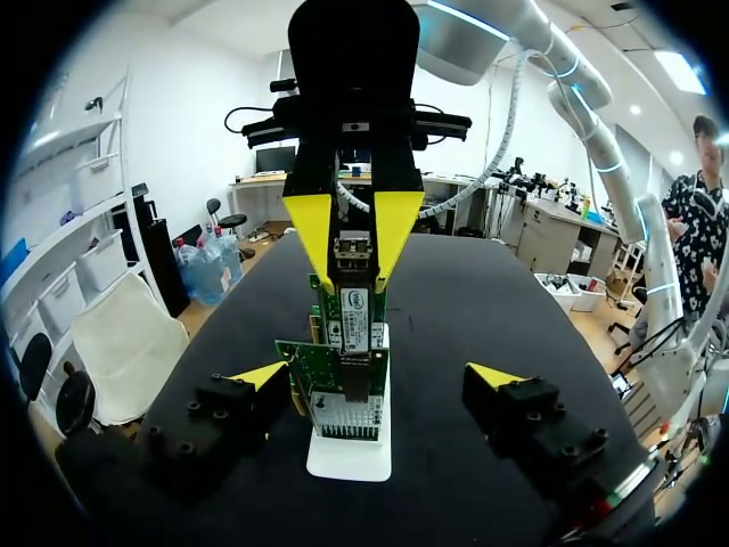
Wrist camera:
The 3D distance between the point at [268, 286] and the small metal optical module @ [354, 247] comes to thirty-eight centimetres.
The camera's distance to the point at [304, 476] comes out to sixteen centimetres.
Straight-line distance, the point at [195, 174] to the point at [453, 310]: two hundred fifty-three centimetres.
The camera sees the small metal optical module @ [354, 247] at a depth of twelve centimetres.
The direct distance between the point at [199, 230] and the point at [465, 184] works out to two hundred seventy-seven centimetres.
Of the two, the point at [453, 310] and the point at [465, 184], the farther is the point at [465, 184].
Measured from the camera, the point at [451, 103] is two hundred twenty-six centimetres away.
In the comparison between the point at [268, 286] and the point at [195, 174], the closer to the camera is the point at [268, 286].
